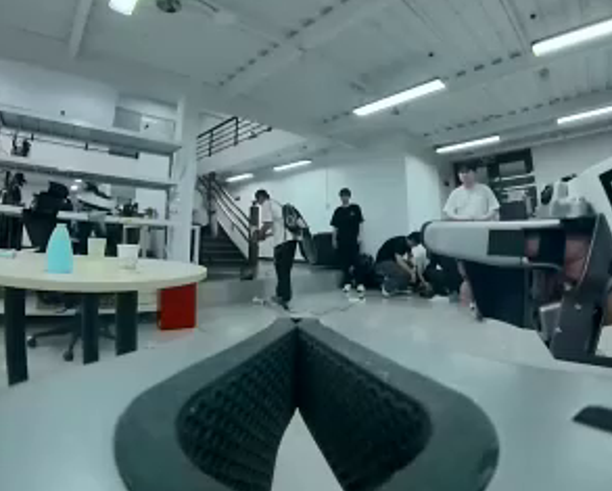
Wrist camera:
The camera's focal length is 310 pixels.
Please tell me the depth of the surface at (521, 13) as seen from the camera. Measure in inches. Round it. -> About 84 inches.
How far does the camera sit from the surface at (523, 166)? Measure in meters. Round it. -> It's roughly 5.34 meters from the lens.
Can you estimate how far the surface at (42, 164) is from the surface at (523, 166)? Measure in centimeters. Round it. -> It comes to 728 centimeters.
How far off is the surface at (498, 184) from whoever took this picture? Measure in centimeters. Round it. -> Its depth is about 567 centimeters.
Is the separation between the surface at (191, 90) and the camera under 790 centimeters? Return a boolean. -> true
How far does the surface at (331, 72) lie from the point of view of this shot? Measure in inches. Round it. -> Estimated at 135 inches.
